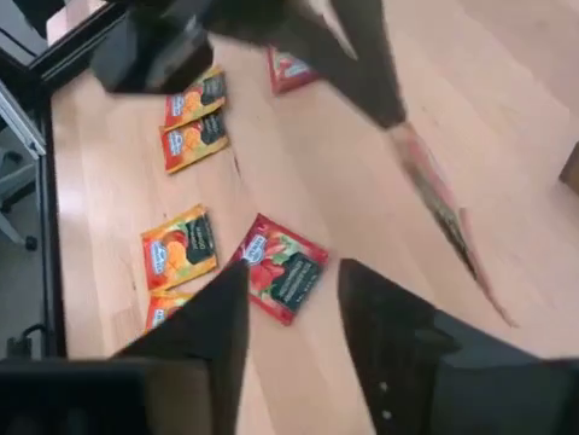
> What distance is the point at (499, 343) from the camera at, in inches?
Around 2.7 inches
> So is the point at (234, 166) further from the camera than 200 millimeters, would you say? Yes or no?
Yes
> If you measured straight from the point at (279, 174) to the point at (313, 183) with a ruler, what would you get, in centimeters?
Around 3.4 centimeters
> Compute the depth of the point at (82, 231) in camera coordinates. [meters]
Around 0.420 meters
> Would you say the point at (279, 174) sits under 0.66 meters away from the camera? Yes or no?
Yes
